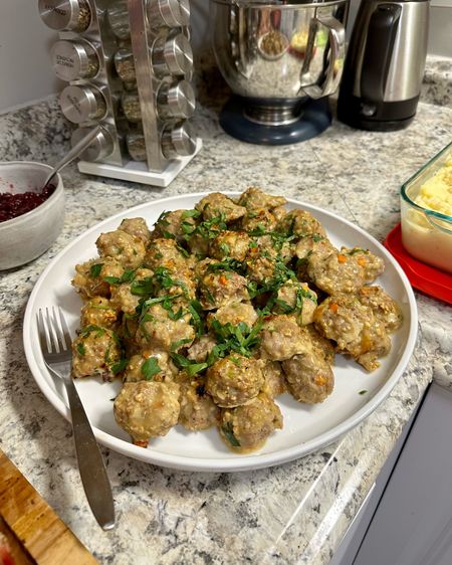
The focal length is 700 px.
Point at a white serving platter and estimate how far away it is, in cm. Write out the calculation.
Location: (210, 443)
Edges: (26, 347), (400, 374)
Span in pixels = sqrt((400 - 26)**2 + (374 - 347)**2) = 375 px
Physical span ~ 30.8 cm
Distance from the camera = focal length * physical span / span in pixels = 700 * 30.8 / 375 = 57.5 cm
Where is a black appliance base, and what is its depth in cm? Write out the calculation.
Location: (279, 132)
Edges: (220, 124), (330, 123)
Span in pixels = sqrt((330 - 220)**2 + (124 - 123)**2) = 110 px
Physical span ~ 15.9 cm
Distance from the camera = focal length * physical span / span in pixels = 700 * 15.9 / 110 = 101.2 cm
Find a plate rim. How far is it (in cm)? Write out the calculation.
Location: (248, 459)
Edges: (28, 360), (405, 366)
Span in pixels = sqrt((405 - 28)**2 + (366 - 360)**2) = 377 px
Physical span ~ 28.0 cm
Distance from the camera = focal length * physical span / span in pixels = 700 * 28.0 / 377 = 52.0 cm
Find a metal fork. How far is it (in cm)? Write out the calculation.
Location: (79, 419)
Edges: (45, 309), (109, 528)
Span in pixels = sqrt((109 - 45)**2 + (528 - 309)**2) = 228 px
Physical span ~ 17.2 cm
Distance from the camera = focal length * physical span / span in pixels = 700 * 17.2 / 228 = 52.8 cm
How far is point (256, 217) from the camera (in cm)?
71.0
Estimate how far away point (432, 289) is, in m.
0.684
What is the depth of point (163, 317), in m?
0.580
